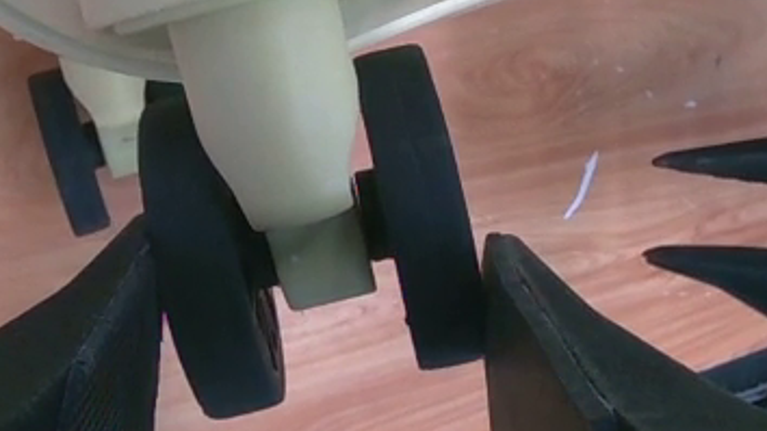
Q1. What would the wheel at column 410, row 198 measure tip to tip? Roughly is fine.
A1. 5 centimetres

